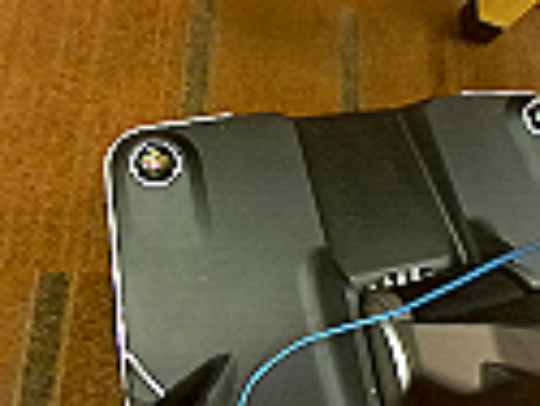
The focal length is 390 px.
**depth of the spot at pixel (54, 200)
(in inches) Leave out the unit.**
27.3

**is the camera less than 50 in away from the spot at pixel (330, 41)**
yes

**From the camera's point of view, is the spot at pixel (28, 334) or the spot at pixel (533, 41) farther away?**
spot at pixel (533, 41)

**How far does the spot at pixel (451, 157) lie from the point of view of this shot in inches? Leave out the unit.**
20.2

**What is the Euclidean distance between the spot at pixel (192, 53) and the spot at pixel (451, 157) in inches? Leave out the unit.**
21.5

